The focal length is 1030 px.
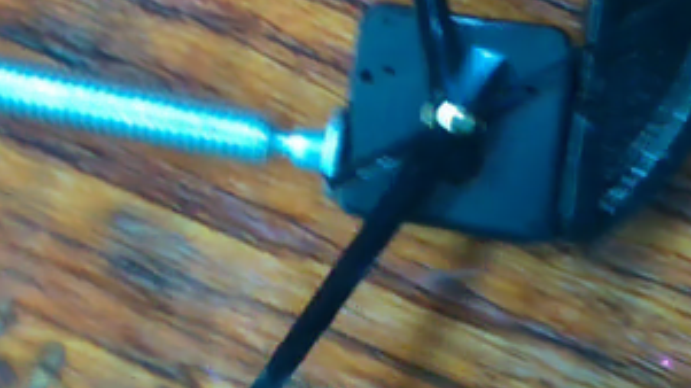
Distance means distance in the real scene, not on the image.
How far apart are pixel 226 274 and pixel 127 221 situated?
1.21 inches

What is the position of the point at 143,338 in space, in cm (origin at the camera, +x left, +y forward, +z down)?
(5.6, 28.8, 4.0)

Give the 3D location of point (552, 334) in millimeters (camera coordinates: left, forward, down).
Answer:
(-55, 280, 37)

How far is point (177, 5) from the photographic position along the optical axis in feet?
0.912

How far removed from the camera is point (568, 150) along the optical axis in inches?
9.97

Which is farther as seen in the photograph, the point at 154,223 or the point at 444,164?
the point at 154,223

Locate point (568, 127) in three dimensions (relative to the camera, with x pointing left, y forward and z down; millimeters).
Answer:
(-54, 252, -16)

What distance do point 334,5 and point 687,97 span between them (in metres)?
0.093

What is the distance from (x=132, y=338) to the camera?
288 millimetres

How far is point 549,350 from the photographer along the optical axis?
281 mm

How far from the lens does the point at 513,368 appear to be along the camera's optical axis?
282 mm

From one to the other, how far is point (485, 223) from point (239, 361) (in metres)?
0.081

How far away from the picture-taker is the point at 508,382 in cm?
28.2

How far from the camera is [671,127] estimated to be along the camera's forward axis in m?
0.255

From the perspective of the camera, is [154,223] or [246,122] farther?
[154,223]

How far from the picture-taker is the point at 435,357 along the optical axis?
28.3cm

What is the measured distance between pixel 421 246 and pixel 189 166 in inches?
2.62

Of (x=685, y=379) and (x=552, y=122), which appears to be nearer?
(x=552, y=122)

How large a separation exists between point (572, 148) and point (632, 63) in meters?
0.026

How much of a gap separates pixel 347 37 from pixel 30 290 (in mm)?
112

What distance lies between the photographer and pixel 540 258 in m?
0.278
